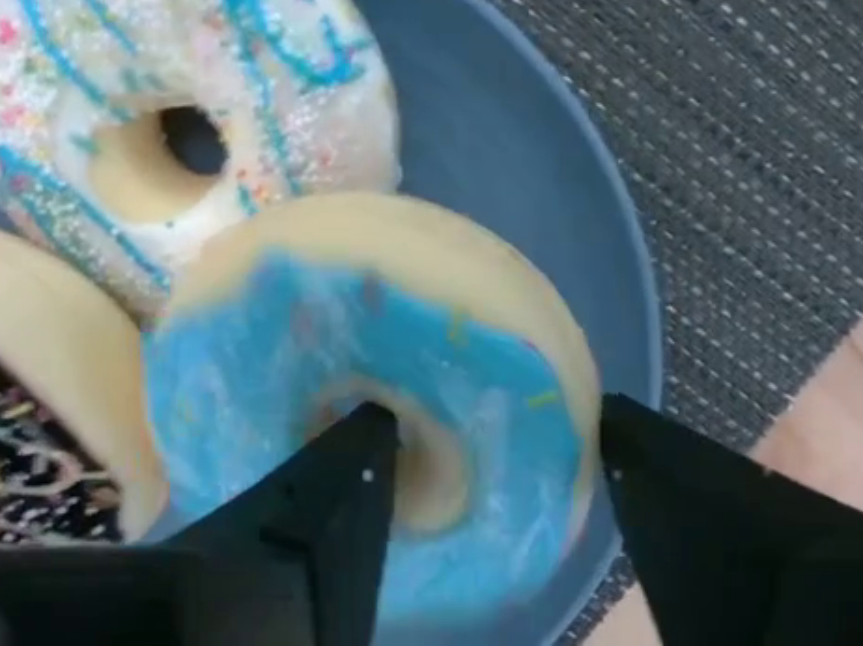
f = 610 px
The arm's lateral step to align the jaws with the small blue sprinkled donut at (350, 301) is 0.024 m left.
